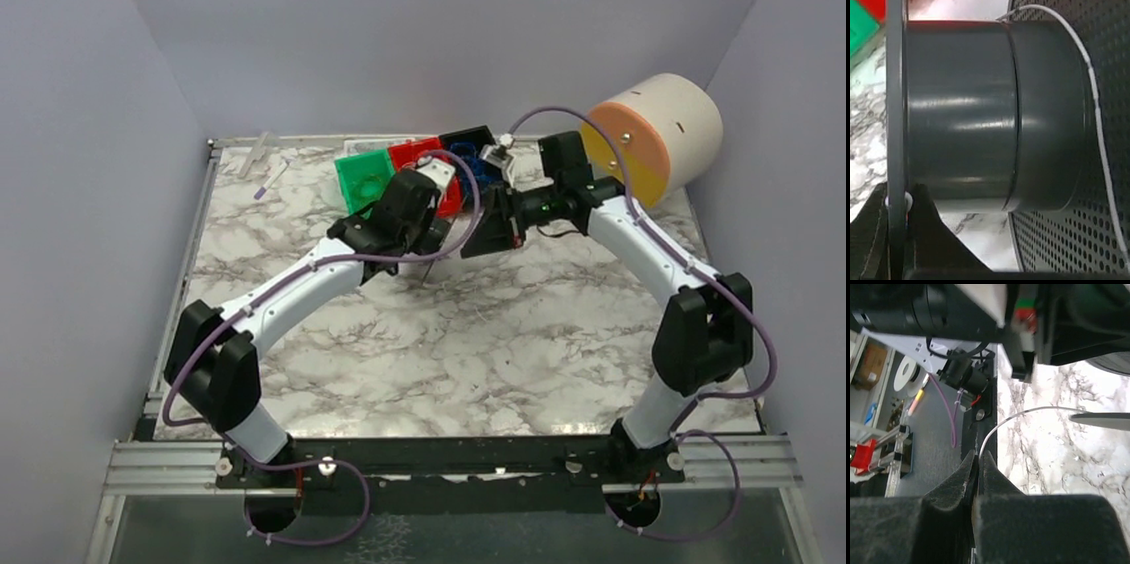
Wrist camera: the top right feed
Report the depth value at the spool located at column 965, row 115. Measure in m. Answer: 0.155m
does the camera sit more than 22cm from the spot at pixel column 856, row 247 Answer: No
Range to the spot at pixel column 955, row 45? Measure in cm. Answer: 16.1cm
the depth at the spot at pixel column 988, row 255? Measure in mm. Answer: 317mm
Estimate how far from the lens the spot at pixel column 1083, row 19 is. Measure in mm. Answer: 164mm
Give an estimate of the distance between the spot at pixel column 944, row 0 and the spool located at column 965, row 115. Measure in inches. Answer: 7.7in
